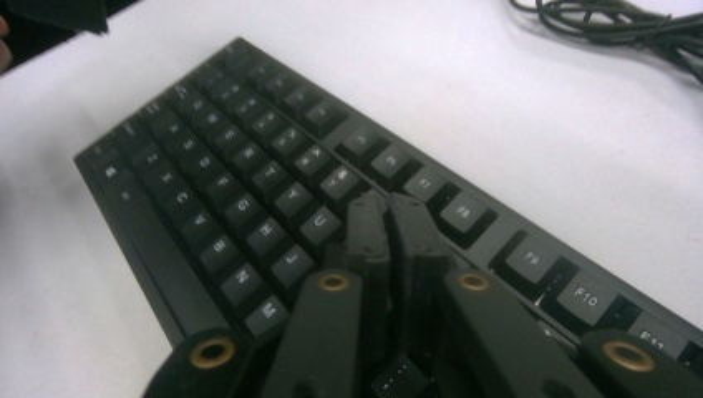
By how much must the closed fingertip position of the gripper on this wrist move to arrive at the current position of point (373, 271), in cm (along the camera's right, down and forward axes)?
(-0.4, 0.8, -4.0)

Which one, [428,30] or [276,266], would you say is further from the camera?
[428,30]

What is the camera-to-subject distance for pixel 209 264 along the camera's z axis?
0.148 m

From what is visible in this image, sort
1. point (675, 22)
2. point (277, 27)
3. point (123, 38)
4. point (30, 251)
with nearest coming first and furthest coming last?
point (675, 22), point (30, 251), point (277, 27), point (123, 38)

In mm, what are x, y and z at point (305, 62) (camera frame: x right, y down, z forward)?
(-30, -92, 242)

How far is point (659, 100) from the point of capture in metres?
0.172

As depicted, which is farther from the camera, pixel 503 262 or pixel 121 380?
pixel 121 380

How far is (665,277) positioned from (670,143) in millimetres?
66

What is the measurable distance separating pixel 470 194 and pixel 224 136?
12.4 centimetres

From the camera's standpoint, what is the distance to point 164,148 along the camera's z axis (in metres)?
0.195

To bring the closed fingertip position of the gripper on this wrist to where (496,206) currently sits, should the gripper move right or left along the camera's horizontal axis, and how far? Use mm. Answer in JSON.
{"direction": "right", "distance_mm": 46}

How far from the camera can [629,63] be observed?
187mm

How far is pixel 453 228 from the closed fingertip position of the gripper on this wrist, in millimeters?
36

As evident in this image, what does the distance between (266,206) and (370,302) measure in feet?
0.335

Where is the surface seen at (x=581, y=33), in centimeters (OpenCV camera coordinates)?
(12.8, -9.1, 19.8)

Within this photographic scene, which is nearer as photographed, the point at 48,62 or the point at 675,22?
the point at 675,22

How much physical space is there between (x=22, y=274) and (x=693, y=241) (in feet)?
1.020

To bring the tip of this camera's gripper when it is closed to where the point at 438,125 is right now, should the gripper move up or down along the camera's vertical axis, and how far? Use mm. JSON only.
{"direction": "up", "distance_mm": 46}

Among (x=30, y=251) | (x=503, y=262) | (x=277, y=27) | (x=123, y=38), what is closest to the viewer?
(x=503, y=262)

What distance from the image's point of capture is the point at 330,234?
142 millimetres

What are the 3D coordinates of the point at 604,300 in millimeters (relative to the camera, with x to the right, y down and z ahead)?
(78, 31, 110)

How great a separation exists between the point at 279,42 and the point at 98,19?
12.1 cm

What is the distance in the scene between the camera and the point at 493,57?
0.210m

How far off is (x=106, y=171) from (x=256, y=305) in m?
0.125

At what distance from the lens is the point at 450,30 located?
230 mm

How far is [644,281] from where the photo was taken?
0.132 metres

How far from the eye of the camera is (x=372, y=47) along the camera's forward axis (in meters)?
0.237
